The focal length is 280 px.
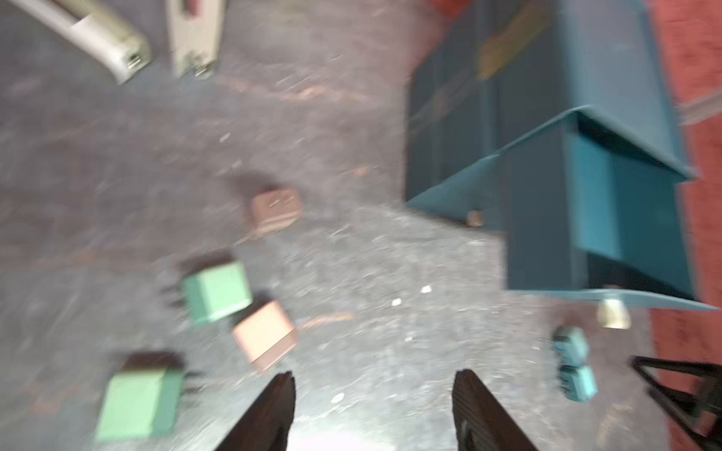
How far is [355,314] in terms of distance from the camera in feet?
1.054

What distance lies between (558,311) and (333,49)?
53.0cm

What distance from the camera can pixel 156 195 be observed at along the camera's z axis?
0.884ft

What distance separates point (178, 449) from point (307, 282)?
16.1 cm

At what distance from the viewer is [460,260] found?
40.0cm

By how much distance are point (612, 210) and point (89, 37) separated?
53.5cm

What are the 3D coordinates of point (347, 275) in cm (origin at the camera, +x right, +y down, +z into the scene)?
(-1.4, 5.4, 32.8)

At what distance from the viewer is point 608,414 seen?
46.6cm

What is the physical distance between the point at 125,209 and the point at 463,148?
319 millimetres

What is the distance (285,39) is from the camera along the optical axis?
1.183 feet

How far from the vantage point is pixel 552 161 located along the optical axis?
0.199 m

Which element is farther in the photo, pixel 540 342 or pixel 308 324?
pixel 540 342

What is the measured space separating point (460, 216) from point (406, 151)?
116 mm

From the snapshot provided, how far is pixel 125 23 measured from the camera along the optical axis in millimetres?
288

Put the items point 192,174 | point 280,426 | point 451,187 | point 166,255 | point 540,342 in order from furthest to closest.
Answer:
point 540,342, point 451,187, point 192,174, point 166,255, point 280,426

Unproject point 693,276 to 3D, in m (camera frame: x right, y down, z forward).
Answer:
(0.304, 0.044, 0.243)

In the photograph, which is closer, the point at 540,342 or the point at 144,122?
the point at 144,122

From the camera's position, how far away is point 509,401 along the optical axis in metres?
0.384

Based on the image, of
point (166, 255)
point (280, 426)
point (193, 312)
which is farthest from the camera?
point (166, 255)

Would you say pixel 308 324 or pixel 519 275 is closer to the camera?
pixel 519 275

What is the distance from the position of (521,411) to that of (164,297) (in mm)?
461

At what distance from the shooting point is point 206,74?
0.309 meters

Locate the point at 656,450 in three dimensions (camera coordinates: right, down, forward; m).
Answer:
(0.552, 0.393, 0.500)
